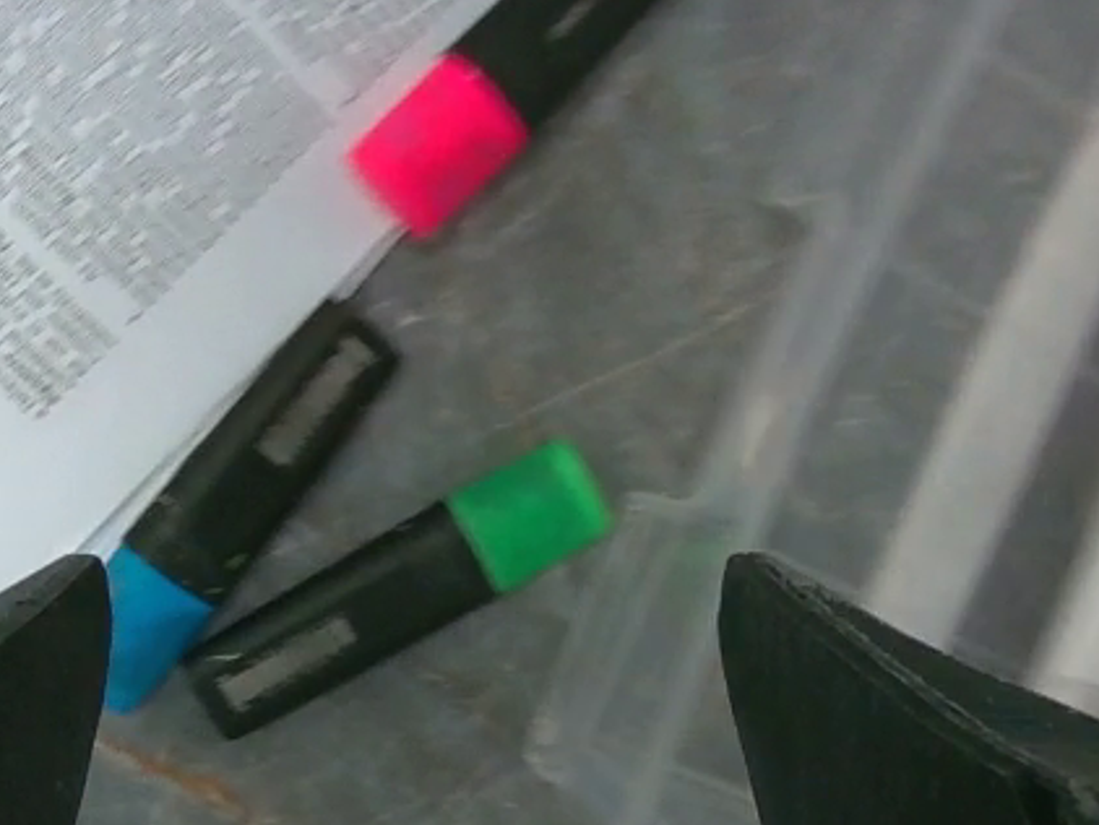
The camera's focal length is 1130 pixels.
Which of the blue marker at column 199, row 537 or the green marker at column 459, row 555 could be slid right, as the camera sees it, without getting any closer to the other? the green marker
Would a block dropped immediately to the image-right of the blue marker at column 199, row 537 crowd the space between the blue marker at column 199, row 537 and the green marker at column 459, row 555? yes
